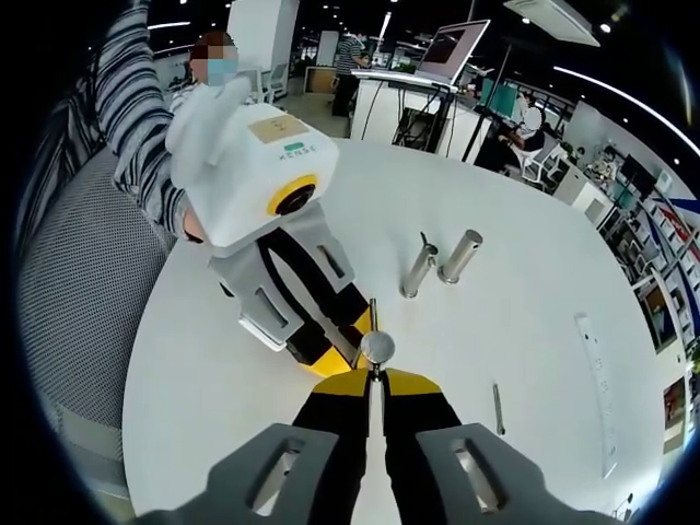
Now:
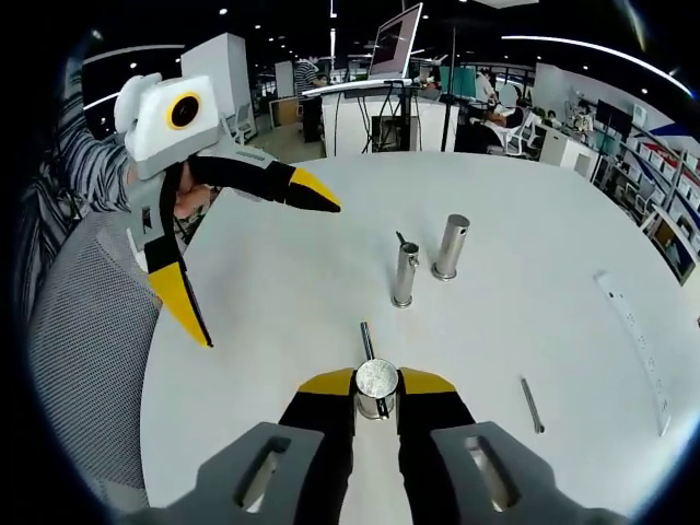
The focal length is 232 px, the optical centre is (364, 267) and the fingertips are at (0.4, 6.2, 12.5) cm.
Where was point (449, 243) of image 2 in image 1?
[460, 253]
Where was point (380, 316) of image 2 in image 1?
[387, 299]
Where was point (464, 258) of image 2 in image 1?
[469, 268]
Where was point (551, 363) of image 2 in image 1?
[521, 379]
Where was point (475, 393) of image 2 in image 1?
[453, 388]
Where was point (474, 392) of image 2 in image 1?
[452, 387]
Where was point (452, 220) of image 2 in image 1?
[468, 234]
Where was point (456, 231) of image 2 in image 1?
[470, 244]
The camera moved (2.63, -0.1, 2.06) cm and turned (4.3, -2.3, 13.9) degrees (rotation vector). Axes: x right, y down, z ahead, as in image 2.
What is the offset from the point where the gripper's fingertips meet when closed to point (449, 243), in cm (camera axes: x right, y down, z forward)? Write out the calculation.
In image 1: (460, 253)
Lens distortion: too large to triangulate
Depth by eye ≈ 19.4 cm
Right of the camera ≈ 7.5 cm
Down from the camera ≈ -2.1 cm
From the fingertips = (right, down, depth) − fingertips = (7.5, -2.1, 19.4) − (0.4, 6.2, 12.5) = (7.1, -8.3, 6.9) cm
Between the fingers? no
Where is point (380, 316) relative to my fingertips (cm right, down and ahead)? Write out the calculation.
In image 1: (387, 299)
Lens distortion: small
Without the rotation = (387, 299) rotated by (-4.3, 2.3, -13.9) degrees = (406, 309)
Disparity in x = 406 − 380 = 26 px
Pixels from centre = 406 − 364 = 42 px
Depth = (focal length × move right − pixels from centre × move ahead) ÷ disparity = (232 × 2.63 − 42 × 2.06) ÷ 26 = (610.16 − 86.52) ÷ 26 = 523.64 ÷ 26 = 20.1 cm
Right of the camera = (x − centre x) × depth ÷ focal length = (380 − 364) × 20.1 ÷ 232 = 1.4 cm
Down from the camera = (y − centre y) × depth ÷ focal length = (316 − 267) × 20.1 ÷ 232 = 4.2 cm
From the fingertips = (right, down, depth) − fingertips = (1.4, 4.2, 20.1) − (0.4, 6.2, 12.5) = (1.0, -2.0, 7.6) cm
Between the fingers? no
